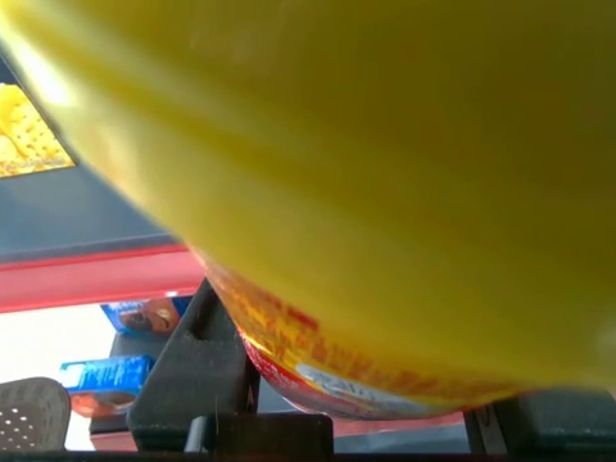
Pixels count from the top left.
spatial distance the surface at (139, 279) to the surface at (1, 394) ... 11 cm.
the surface at (127, 259) depth from viewpoint ... 28 cm.
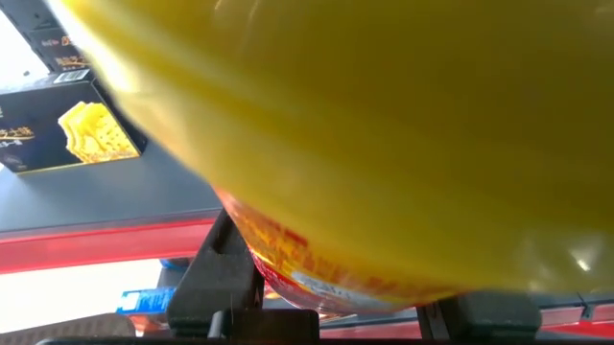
spatial distance the surface at (45, 39) to the surface at (43, 156) ... 16 cm.
the surface at (52, 115) depth from viewpoint ... 30 cm.
